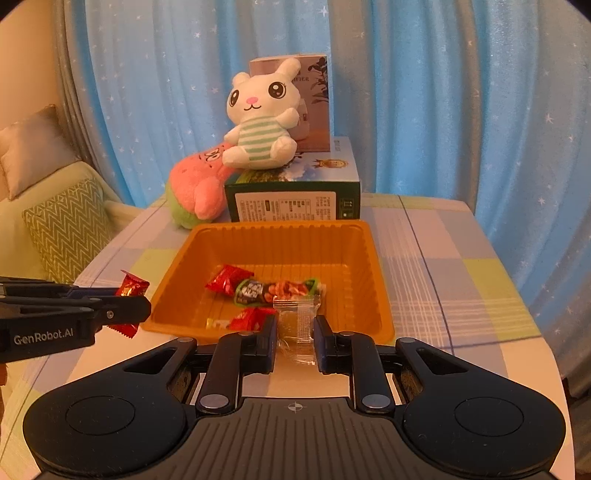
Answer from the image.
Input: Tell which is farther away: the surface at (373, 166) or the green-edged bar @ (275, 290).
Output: The surface at (373, 166)
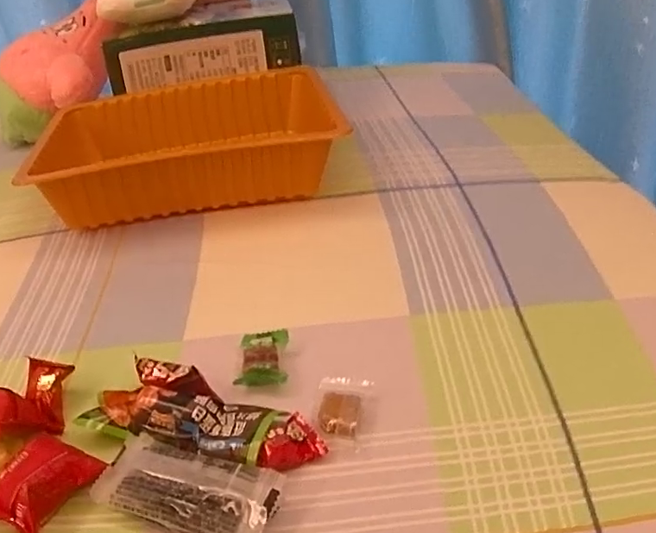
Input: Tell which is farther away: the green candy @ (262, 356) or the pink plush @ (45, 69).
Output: The pink plush
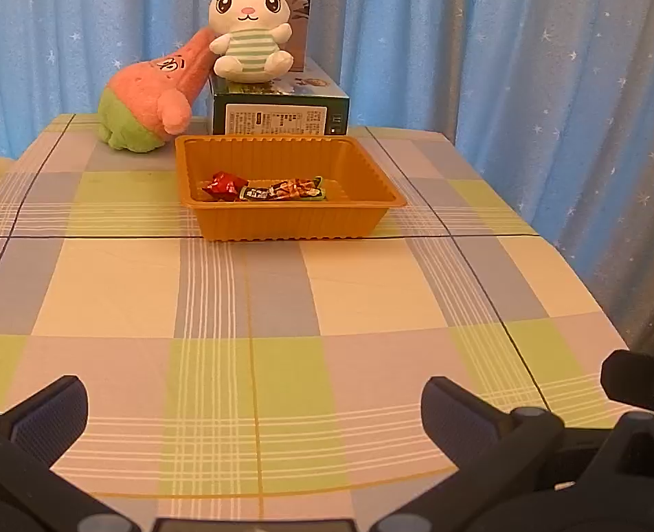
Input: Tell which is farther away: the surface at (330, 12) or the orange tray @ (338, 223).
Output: The surface at (330, 12)
